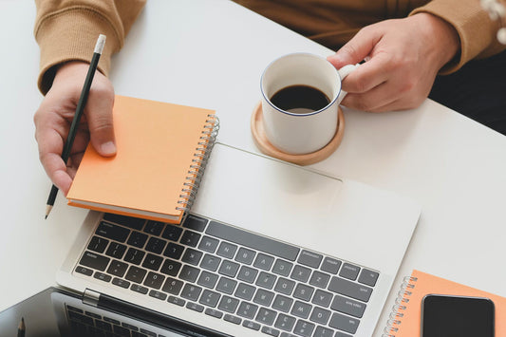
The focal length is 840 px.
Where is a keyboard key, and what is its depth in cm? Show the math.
Position in the image: (253, 240)
Edge pixels: (207, 226), (297, 254)
Apparent size = sqrt((297 - 207)^2 + (254 - 226)^2) = 94 px
Actual size ≈ 9.2 cm
Depth = focal length * actual size / apparent size = 840 * 9.2 / 94 = 82.2 cm
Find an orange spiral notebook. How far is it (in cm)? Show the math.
Position in the image: (148, 160)
Edge pixels: (78, 206), (213, 113)
Apparent size = sqrt((213 - 78)^2 + (206 - 113)^2) = 164 px
Actual size ≈ 16.2 cm
Depth = focal length * actual size / apparent size = 840 * 16.2 / 164 = 83.0 cm
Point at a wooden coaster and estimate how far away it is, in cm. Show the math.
Position in the image: (289, 157)
Edge pixels: (252, 134), (337, 146)
Apparent size = sqrt((337 - 252)^2 + (146 - 134)^2) = 86 px
Actual size ≈ 8.8 cm
Depth = focal length * actual size / apparent size = 840 * 8.8 / 86 = 86.0 cm
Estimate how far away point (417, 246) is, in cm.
80.9
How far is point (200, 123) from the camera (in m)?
0.848
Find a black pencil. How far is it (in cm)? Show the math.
Position in the image: (78, 114)
Edge pixels: (46, 216), (103, 36)
Apparent size = sqrt((103 - 46)^2 + (216 - 36)^2) = 189 px
Actual size ≈ 18.8 cm
Depth = focal length * actual size / apparent size = 840 * 18.8 / 189 = 83.6 cm
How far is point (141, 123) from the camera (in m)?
0.854
